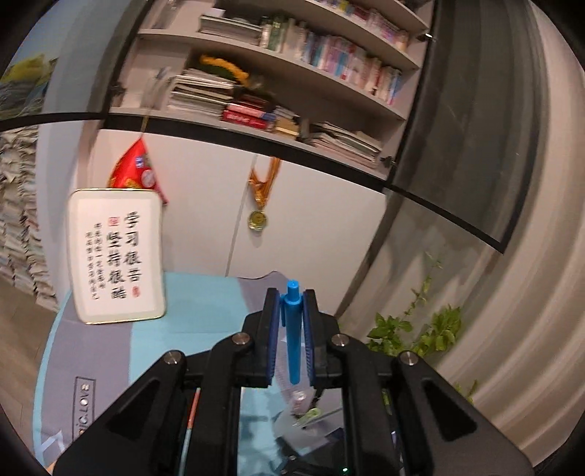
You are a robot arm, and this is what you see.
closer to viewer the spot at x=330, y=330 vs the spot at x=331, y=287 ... The spot at x=330, y=330
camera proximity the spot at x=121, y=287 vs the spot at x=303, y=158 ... The spot at x=121, y=287
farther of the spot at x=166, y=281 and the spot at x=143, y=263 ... The spot at x=166, y=281
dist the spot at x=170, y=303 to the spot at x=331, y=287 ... 691 mm
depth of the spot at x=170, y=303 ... 408 mm
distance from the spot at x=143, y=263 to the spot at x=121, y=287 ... 65 mm
